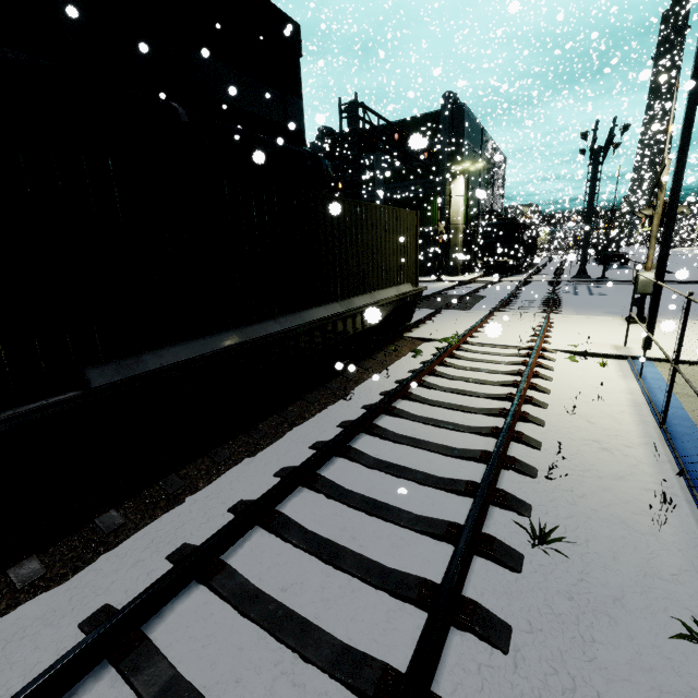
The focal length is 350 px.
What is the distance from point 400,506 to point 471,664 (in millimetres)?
1681

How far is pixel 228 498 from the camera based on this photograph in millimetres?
4367

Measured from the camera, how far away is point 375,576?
10.3ft

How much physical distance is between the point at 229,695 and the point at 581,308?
753 inches

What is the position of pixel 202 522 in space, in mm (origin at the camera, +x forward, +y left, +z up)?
(3971, 1669, -1979)

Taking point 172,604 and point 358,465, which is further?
point 358,465

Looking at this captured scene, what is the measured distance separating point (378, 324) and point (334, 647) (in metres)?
9.03

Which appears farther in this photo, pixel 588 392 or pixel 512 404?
pixel 588 392

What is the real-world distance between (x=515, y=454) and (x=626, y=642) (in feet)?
7.80

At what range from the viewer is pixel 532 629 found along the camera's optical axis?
272cm

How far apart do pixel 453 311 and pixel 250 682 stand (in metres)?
15.0

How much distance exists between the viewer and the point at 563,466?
186 inches

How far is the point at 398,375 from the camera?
8320 millimetres

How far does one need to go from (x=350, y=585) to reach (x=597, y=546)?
2.51 meters

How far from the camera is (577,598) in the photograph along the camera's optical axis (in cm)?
299

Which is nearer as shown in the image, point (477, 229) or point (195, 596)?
point (195, 596)

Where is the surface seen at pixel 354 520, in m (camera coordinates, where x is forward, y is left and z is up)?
(3.90, -0.07, -1.92)

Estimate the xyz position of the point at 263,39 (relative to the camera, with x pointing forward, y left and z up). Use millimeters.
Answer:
(11719, 2875, 10382)

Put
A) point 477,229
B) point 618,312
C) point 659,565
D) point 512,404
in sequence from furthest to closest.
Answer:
point 477,229, point 618,312, point 512,404, point 659,565

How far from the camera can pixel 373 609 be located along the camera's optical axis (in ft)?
9.54

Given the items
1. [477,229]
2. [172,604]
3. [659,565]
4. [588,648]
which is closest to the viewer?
[588,648]

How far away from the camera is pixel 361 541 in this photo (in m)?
3.60

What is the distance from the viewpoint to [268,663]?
255 cm
